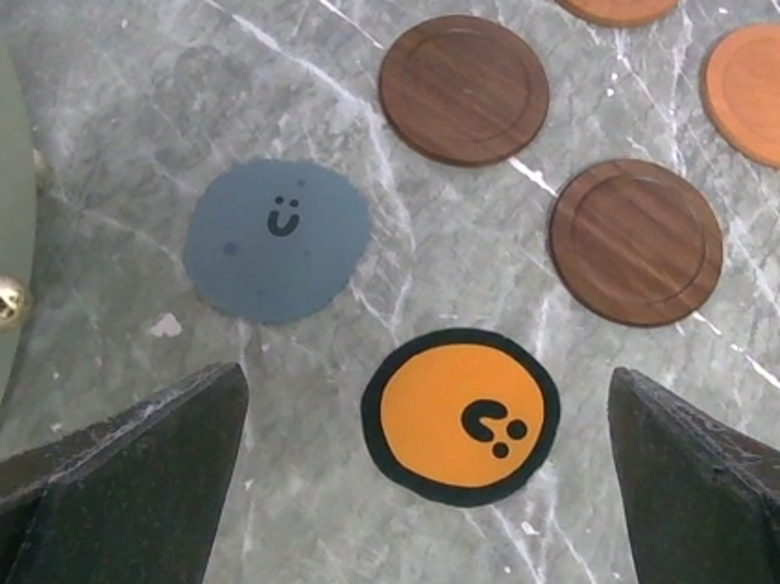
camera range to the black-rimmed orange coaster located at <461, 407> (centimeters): 33.6
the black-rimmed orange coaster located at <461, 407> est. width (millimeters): 87
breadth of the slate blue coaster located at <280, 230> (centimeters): 8.3
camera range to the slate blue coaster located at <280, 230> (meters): 0.353
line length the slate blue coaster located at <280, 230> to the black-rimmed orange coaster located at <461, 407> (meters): 0.123
